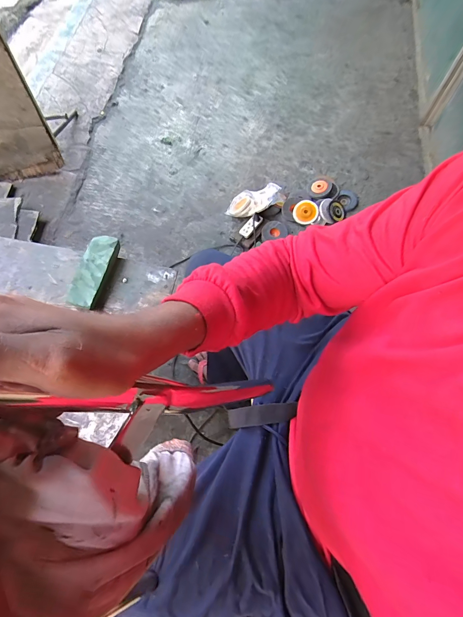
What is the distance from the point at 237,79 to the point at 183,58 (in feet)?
1.052

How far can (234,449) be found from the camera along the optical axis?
0.486 m

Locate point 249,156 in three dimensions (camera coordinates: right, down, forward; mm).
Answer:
(76, -679, 1336)

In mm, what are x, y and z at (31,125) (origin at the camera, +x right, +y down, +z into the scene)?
(-787, -722, 1141)

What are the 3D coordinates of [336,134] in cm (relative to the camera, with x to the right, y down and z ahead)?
(46.8, -78.5, 135.6)

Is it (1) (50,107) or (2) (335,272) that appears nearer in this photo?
(2) (335,272)

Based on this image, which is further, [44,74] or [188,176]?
[44,74]

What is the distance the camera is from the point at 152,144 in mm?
1389

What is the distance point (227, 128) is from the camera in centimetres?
140.2

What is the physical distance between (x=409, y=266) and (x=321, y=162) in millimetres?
1260

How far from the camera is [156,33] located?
166.1cm

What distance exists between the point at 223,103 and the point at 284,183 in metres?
0.559

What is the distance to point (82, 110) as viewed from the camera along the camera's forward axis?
1457 millimetres

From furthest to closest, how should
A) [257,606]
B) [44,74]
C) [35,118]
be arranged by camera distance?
[44,74] > [35,118] > [257,606]

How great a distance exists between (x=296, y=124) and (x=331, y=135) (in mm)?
170

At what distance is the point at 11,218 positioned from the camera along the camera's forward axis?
1167mm

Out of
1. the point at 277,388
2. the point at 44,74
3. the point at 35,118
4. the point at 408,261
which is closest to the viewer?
the point at 408,261

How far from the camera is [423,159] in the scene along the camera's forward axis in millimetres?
1272

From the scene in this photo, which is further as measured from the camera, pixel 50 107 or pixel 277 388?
pixel 50 107

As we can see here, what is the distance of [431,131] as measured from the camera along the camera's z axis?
129.4cm

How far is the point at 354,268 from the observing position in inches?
10.87

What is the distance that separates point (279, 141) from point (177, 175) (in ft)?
1.603

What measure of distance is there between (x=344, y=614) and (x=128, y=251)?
1175 millimetres
